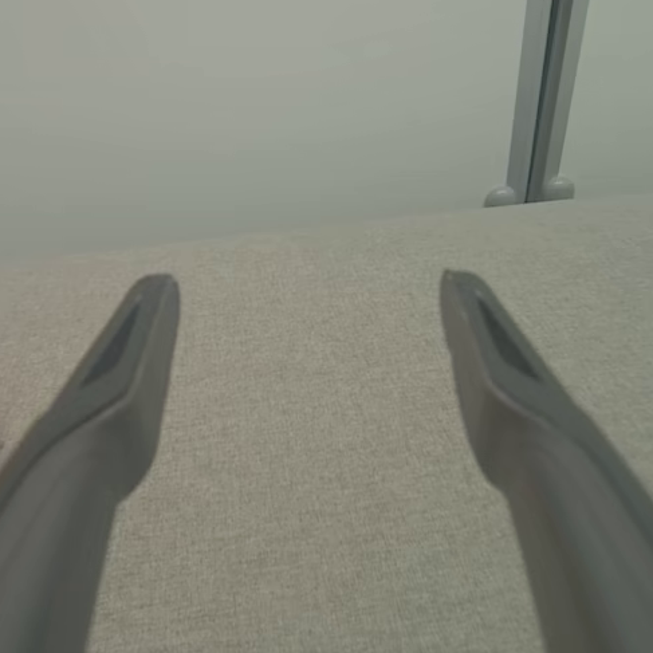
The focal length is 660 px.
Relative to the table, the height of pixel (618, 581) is 0.16 metres.
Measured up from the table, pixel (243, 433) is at 0.00 metres.
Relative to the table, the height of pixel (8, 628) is 0.16 metres.
